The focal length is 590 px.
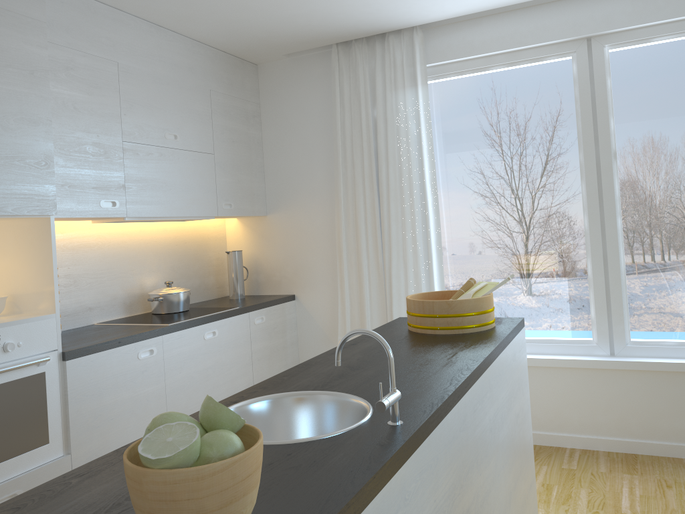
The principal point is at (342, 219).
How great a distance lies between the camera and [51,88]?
2.85 m

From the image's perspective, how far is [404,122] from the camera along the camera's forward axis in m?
3.93

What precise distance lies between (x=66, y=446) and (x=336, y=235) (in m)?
2.15

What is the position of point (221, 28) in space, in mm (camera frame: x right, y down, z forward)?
(-755, -1187, 3679)

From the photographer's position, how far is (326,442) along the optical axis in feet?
4.13

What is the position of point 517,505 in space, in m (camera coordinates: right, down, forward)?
(0.67, 1.09, 2.26)

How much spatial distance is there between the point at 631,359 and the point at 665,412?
333 millimetres

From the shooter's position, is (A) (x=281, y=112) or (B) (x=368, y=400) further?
(A) (x=281, y=112)

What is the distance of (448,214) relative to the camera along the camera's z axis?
398cm

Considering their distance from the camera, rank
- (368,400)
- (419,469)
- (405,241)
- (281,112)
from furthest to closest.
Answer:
(281,112) → (405,241) → (368,400) → (419,469)

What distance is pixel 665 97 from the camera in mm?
3427

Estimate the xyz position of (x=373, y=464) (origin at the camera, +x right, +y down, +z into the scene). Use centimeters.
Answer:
(6, 47, 112)

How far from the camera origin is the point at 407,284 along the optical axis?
12.8ft

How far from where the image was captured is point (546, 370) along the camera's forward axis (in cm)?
363

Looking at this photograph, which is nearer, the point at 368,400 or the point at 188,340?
the point at 368,400

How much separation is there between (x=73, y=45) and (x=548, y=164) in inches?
110

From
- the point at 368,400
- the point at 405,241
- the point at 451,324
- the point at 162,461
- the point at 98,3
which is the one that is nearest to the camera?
the point at 162,461

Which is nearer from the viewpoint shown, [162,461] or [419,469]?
[162,461]

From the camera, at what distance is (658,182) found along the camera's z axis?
3446mm

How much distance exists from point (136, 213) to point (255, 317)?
1091 millimetres

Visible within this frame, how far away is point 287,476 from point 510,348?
1474 millimetres

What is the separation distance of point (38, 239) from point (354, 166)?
2.10m

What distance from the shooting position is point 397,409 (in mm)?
1350
